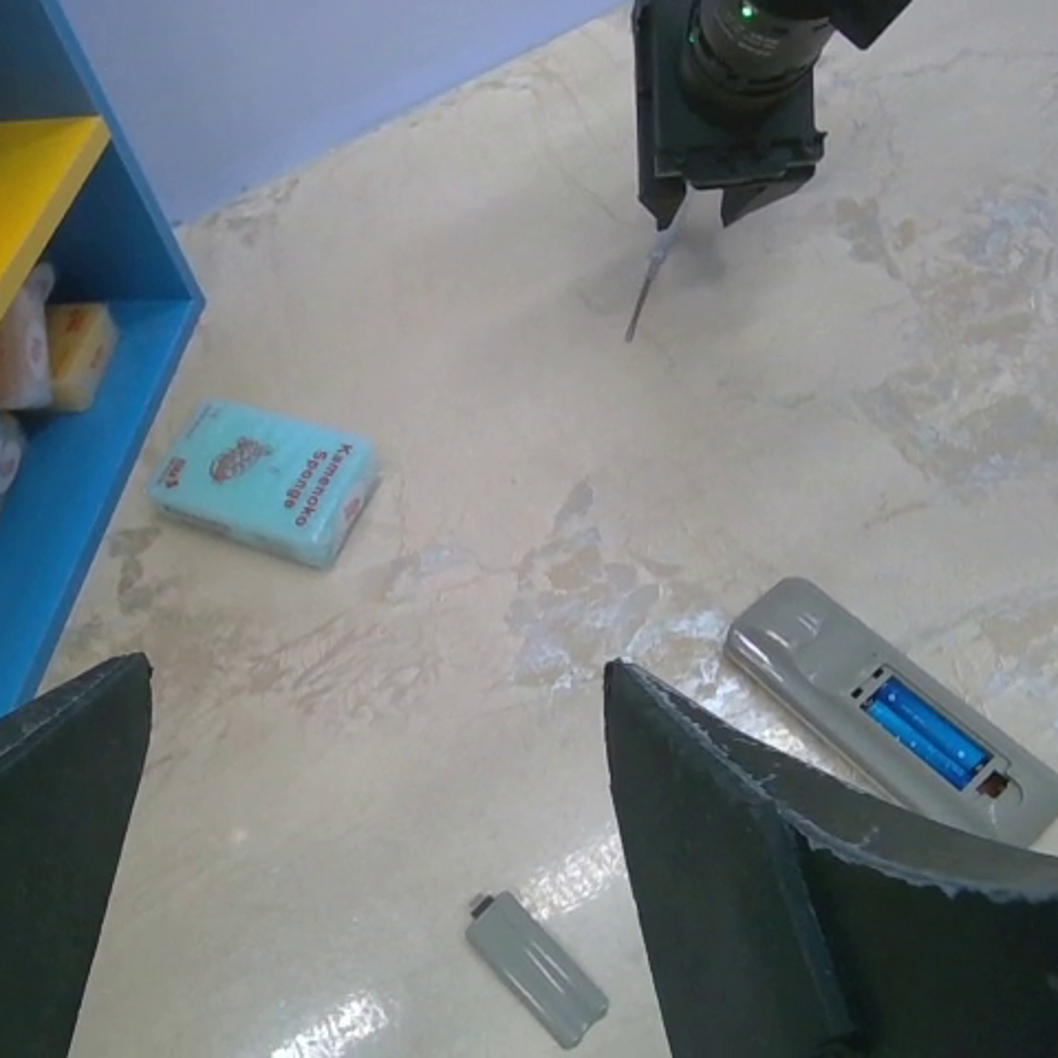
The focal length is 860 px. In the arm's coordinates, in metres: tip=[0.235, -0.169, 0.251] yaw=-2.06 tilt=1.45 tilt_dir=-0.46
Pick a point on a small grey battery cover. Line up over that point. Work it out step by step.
Small grey battery cover: at (508, 937)
Where the gripper would land: (510, 928)
Gap right in the picture ≈ -0.002 m
Gap up in the picture ≈ -0.003 m
Picture right, in the arm's axes = (cos(yaw), sin(yaw)) = (cos(-2.06), sin(-2.06)) = (-0.470, -0.883)
Picture up, in the arm's axes = (-sin(yaw), cos(yaw)) = (0.883, -0.470)
Move = gap right * picture right + gap up * picture up = -0.002 * (-0.470, -0.883) + (-0.003) * (0.883, -0.470) = (-0.002, 0.003) m
Goal = tip + move = (0.235, -0.169) + (-0.002, 0.003) = (0.233, -0.166) m
Distance to move = sqrt((-0.002)^2 + 0.003^2) = 0.004 m
Lined up already (within 0.02 m)? 0.004 < 0.02, so yes
